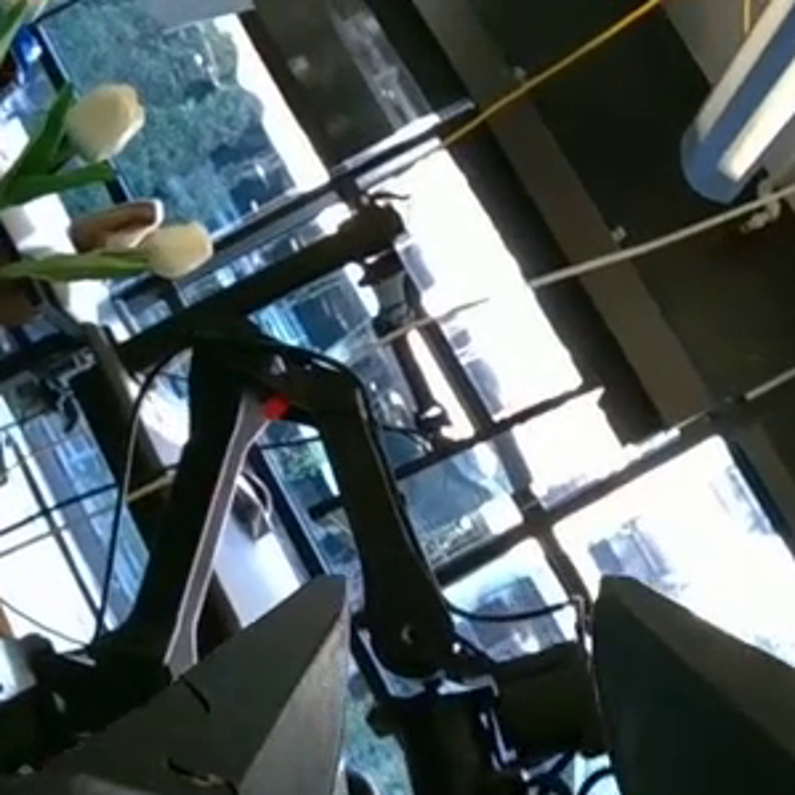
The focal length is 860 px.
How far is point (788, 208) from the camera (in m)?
3.168
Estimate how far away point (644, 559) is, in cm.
315.3
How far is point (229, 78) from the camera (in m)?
3.594
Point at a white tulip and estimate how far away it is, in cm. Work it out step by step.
Location: (105, 115)
Edges: (76, 148), (134, 89)
Apparent size = sqrt((134 - 76)^2 + (148 - 89)^2) = 83 px
True size: about 4.6 cm
Depth = focal length * true size / apparent size = 860 * 4.6 / 83 = 47.7 cm
